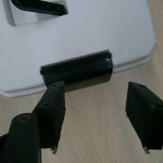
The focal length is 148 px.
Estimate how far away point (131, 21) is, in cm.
14.7
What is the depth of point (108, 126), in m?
0.29
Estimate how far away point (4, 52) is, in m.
0.14
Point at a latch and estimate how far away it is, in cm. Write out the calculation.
Pixel: (76, 71)
Edge pixels: (44, 81), (112, 65)
Apparent size = sqrt((112 - 44)**2 + (81 - 65)**2) = 70 px
Actual size ~ 6.8 cm
Depth = focal length * actual size / apparent size = 148 * 6.8 / 70 = 14.4 cm
